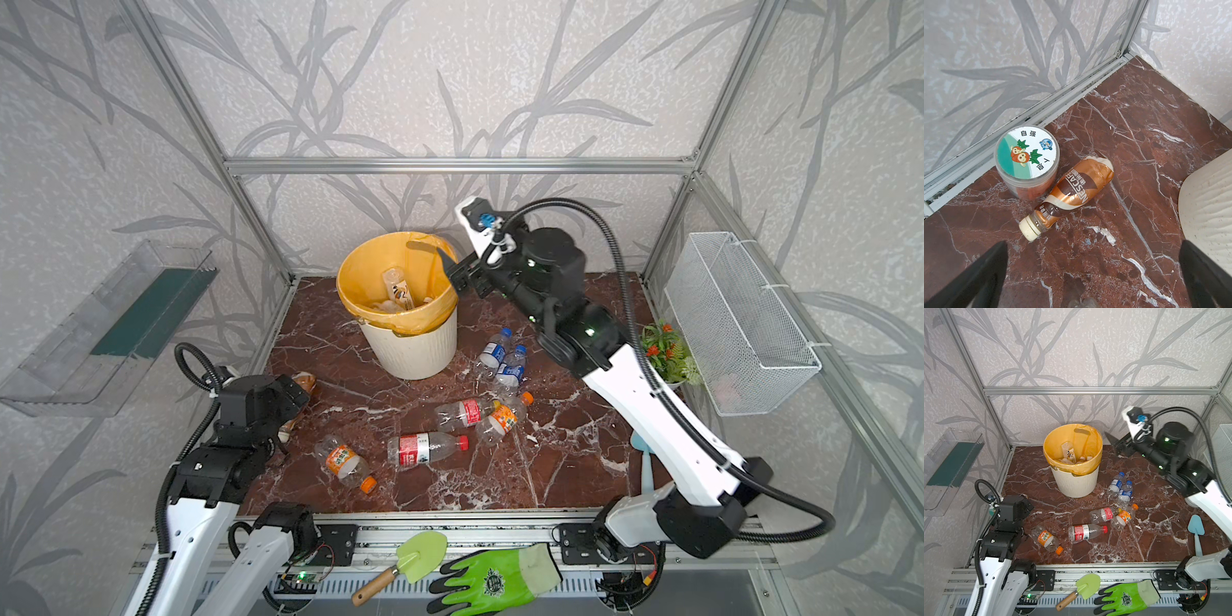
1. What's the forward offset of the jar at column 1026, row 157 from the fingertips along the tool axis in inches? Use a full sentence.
Ignoring sideways offset, the jar at column 1026, row 157 is ahead of the fingertips along the gripper's pointing direction by 5.6 inches.
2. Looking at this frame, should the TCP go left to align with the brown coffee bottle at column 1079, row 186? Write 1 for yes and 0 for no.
1
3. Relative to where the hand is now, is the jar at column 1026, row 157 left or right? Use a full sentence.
With the gripper as reference, the jar at column 1026, row 157 sits to the left.
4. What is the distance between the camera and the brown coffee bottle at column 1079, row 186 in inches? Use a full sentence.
In camera coordinates, the brown coffee bottle at column 1079, row 186 has a depth of 10.3 inches.
